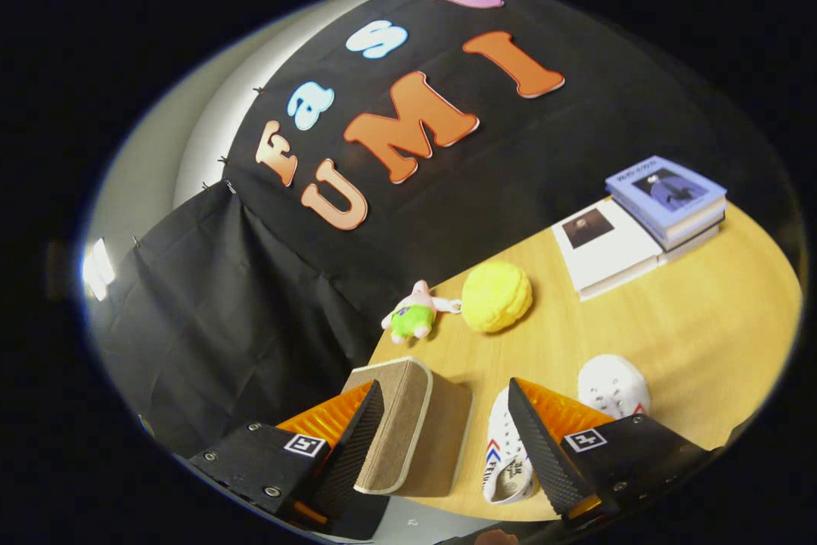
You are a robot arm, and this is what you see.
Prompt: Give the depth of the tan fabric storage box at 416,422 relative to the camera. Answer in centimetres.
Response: 28 cm

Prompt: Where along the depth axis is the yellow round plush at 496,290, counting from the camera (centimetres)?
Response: 45 cm

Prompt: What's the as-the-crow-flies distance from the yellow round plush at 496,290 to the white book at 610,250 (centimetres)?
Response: 24 cm

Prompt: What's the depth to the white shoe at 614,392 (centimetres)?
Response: 22 cm

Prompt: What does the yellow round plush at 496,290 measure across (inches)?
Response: 5 in

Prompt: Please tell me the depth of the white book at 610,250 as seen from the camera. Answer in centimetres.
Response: 39 cm

